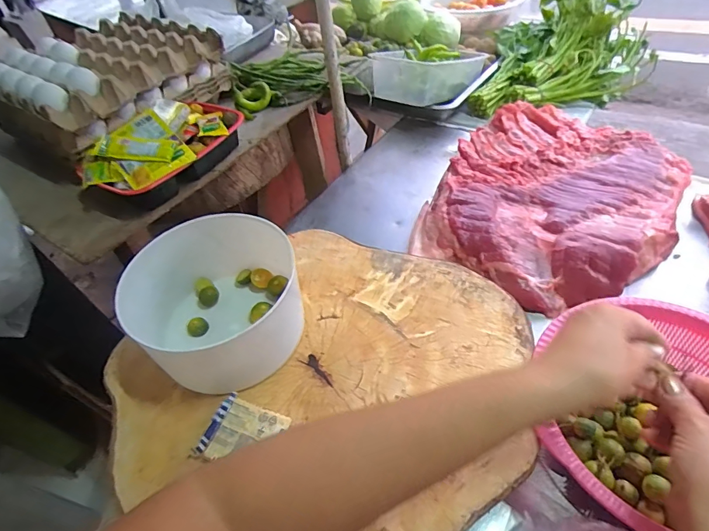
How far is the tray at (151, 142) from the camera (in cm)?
59.9
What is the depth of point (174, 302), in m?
0.389
